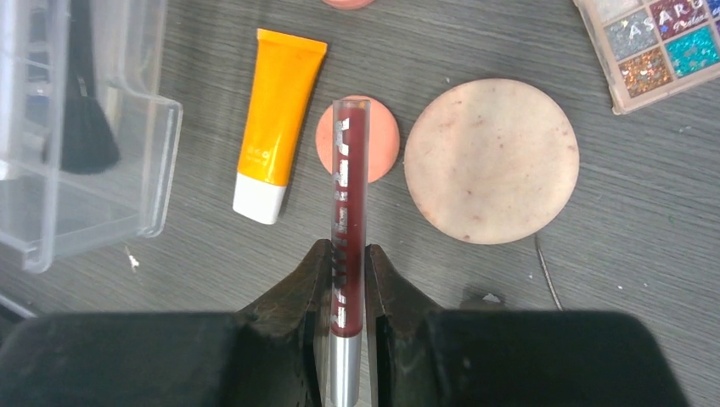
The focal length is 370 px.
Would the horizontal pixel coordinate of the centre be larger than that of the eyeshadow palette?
no
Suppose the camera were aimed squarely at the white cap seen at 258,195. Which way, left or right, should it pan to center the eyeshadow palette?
right
